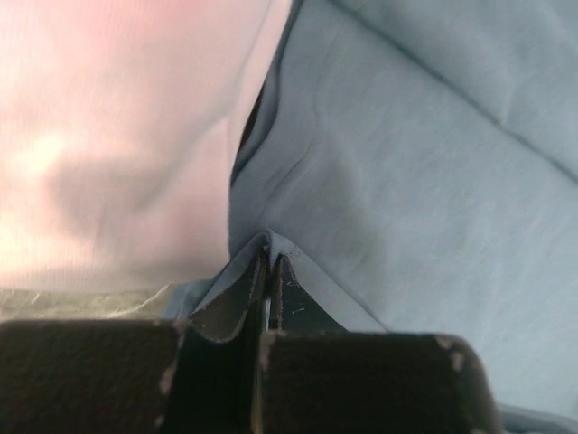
Question: How distant is the spot at x=186, y=206 from the spot at x=448, y=215? Report lengths in inches. Roughly is fine.
Answer: 5

Question: ok so the spot at x=134, y=174 and the spot at x=204, y=242, which one is further away from the camera in this shot
Answer: spot at x=204, y=242

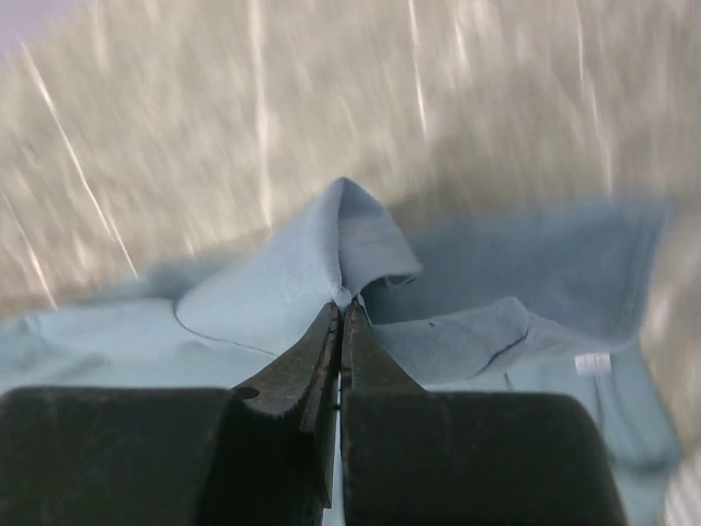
Question: How distant is the spot at x=32, y=329 from the spot at x=541, y=31? Report lengths in inches. Roughly is fine.
Answer: 19

Question: ok so the spot at x=677, y=218 and the spot at x=353, y=318, which one is further away from the camera in this shot
Answer: spot at x=677, y=218

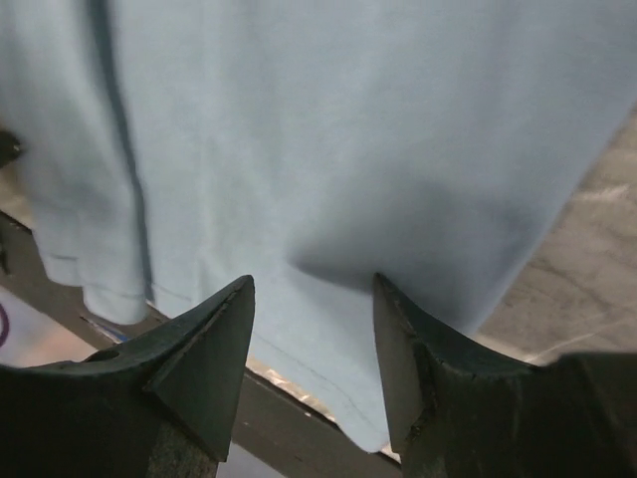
Question: How distant is the spot at x=332, y=313 from the spot at x=213, y=350? Report lengths in inches. Roughly is fine.
Answer: 3

Question: ok so the spot at x=332, y=313 and the spot at x=439, y=380, which one is further away from the camera in this shot
Answer: spot at x=332, y=313

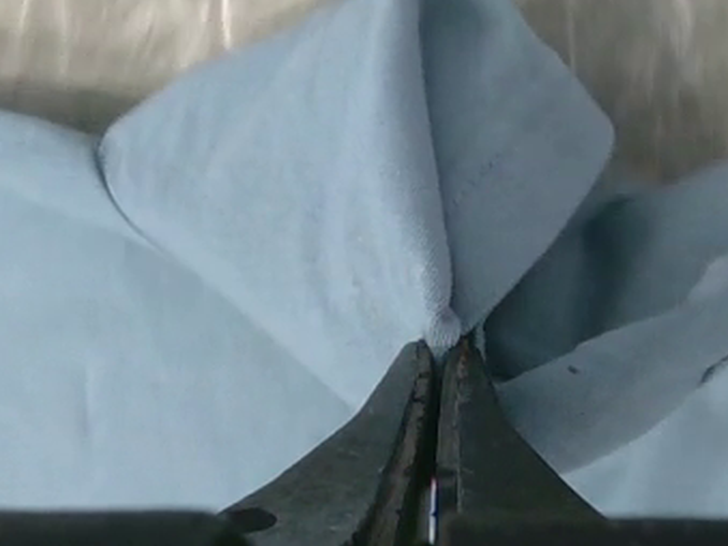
Question: How distant is the spot at x=9, y=69 from the spot at x=578, y=35? Report lengths in inches. Roughly is fine.
Answer: 9

Question: ok so the spot at x=364, y=56 and the spot at x=258, y=26, which one is further away from the camera in this shot
Answer: spot at x=258, y=26

